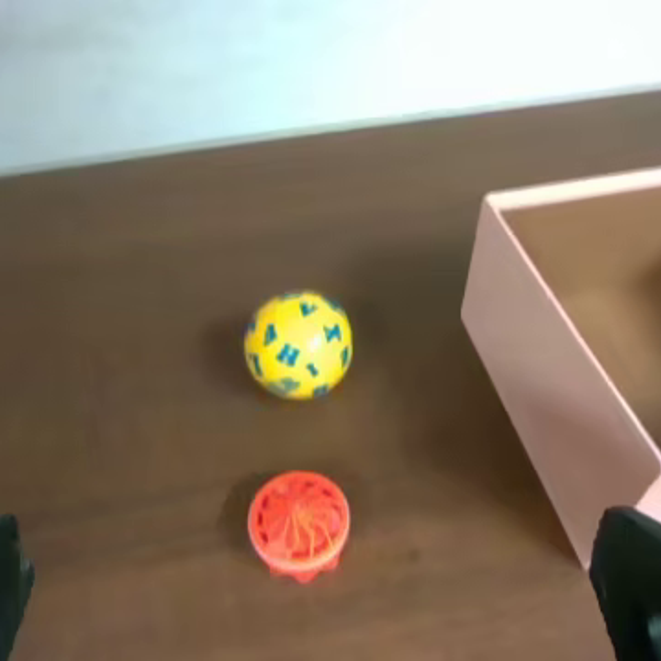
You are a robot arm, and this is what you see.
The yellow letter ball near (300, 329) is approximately 6.2 cm in width.
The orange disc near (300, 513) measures 5.2 cm across.
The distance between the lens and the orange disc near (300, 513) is 30.2 cm.
